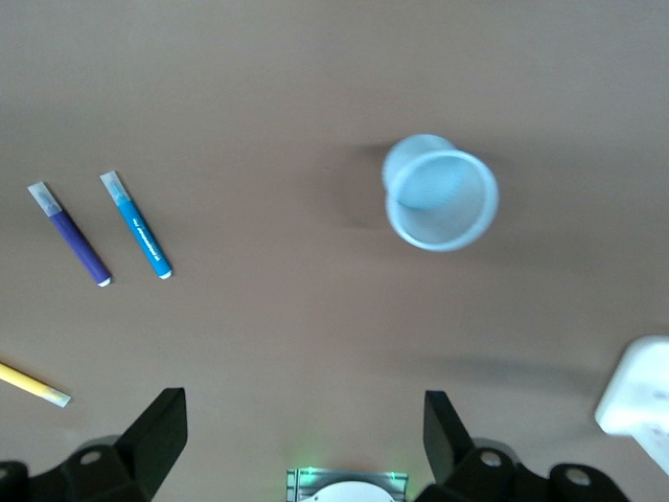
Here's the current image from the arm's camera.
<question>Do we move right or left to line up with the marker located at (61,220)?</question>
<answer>I'd say left.</answer>
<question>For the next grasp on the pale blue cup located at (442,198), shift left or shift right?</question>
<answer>The pale blue cup located at (442,198)? right.</answer>
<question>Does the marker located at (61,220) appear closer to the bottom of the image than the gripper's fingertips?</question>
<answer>No.</answer>
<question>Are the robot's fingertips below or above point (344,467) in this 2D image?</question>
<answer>The robot's fingertips appear above point (344,467) in the 2D image.</answer>
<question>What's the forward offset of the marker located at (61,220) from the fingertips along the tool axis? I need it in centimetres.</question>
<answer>29.3 centimetres in the pointing direction.</answer>
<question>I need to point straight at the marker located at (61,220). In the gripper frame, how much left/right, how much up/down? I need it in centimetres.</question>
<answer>Move the gripper 29.3 centimetres left and 6.3 centimetres up.</answer>
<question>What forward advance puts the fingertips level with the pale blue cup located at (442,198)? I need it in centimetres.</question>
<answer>I'd say 28.6 centimetres.</answer>
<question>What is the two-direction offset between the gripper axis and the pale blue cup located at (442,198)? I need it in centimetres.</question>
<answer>You'd move 12.8 centimetres right and 8.6 centimetres up.</answer>
